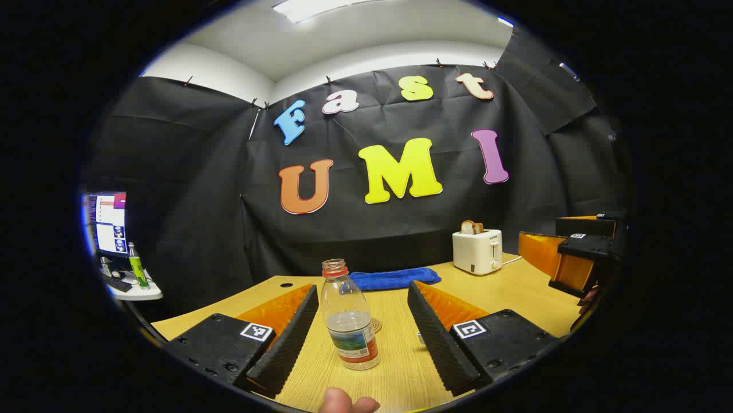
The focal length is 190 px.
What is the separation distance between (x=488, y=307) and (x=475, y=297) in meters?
0.06

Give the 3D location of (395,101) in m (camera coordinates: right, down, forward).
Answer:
(0.158, -0.646, 0.796)

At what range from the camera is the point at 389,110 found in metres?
0.79

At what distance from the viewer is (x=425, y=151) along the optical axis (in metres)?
0.71

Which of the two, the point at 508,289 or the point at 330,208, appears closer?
the point at 508,289

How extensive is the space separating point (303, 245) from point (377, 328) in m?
0.56

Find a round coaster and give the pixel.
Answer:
(375, 325)

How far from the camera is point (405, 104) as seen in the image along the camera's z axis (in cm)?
78.0

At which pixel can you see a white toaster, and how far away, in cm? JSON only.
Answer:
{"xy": [477, 250], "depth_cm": 45.3}

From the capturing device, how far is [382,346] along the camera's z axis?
22.7 cm

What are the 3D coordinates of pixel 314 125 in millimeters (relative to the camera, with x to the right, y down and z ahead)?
(-281, -532, 890)

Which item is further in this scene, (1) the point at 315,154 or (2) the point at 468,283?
(1) the point at 315,154

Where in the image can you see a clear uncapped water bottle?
(350, 321)

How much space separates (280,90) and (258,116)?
456 millimetres

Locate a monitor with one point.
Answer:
[106, 223]

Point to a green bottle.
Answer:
(136, 267)

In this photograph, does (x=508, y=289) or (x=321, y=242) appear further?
(x=321, y=242)

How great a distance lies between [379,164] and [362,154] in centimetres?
10.0

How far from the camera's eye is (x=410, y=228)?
0.69 metres

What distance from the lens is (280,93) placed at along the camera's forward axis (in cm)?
116.0

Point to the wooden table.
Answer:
[515, 287]

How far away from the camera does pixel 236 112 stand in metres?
0.84

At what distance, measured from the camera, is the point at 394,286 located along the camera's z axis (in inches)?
19.52
